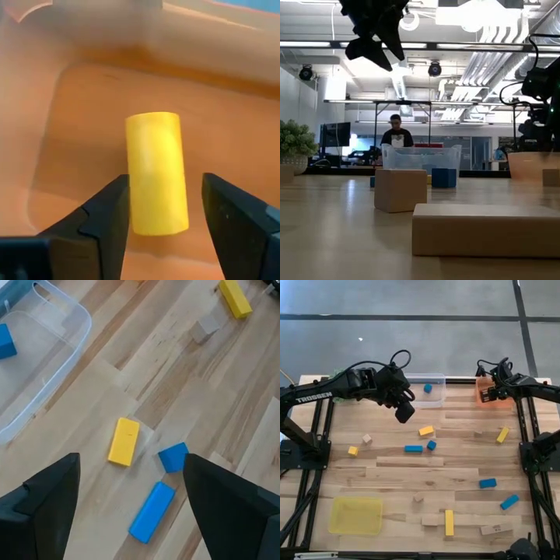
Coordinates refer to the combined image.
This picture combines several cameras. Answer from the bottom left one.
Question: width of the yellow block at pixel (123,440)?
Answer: 3.2 cm, roughly.

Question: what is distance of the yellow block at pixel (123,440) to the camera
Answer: Approximately 33.2 cm.

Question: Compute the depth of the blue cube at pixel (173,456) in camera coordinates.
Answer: Roughly 32.5 cm.

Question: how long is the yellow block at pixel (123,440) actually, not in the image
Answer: Around 6.2 cm long.

